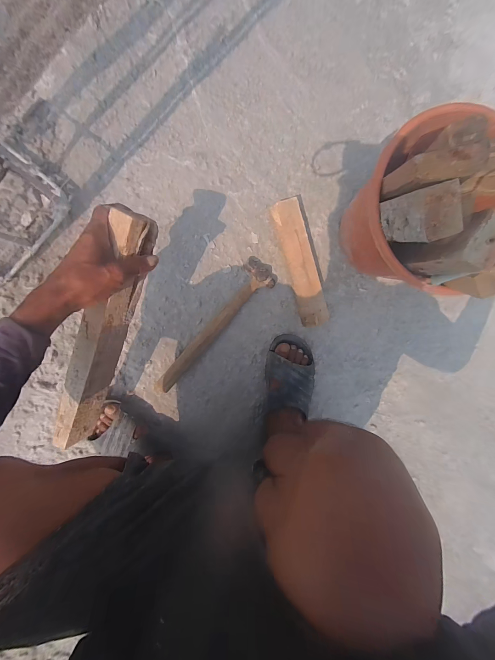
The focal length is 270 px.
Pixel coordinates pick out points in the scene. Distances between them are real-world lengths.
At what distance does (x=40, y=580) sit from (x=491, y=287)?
0.534m

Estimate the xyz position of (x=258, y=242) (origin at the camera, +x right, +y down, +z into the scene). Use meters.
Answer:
(0.024, -0.194, 0.595)

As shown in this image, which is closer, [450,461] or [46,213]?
[46,213]

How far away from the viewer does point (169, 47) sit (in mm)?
540

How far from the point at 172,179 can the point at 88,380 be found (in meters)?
0.427

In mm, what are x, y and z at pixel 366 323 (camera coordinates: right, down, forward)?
(288, -16, 652)

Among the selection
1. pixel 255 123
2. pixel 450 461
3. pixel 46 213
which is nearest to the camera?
pixel 46 213

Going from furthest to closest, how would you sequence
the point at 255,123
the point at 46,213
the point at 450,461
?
the point at 450,461
the point at 255,123
the point at 46,213

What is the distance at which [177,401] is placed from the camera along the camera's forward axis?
616 millimetres

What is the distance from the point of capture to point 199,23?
54.9cm

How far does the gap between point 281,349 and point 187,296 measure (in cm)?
23.6

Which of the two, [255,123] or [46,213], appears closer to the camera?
[46,213]

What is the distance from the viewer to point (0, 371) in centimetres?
25.4

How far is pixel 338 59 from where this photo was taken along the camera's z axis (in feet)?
1.924

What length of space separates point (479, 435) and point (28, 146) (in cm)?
125.1

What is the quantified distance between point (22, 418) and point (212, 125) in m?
0.746

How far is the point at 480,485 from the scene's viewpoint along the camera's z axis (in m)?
0.753

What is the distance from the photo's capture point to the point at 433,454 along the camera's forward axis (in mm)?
696

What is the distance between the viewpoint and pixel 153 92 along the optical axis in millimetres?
541

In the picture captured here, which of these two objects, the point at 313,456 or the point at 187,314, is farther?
the point at 187,314

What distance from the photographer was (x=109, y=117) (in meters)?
0.535

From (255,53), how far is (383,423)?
902 mm

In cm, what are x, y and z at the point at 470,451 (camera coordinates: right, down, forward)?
(60.1, 32.8, 72.7)
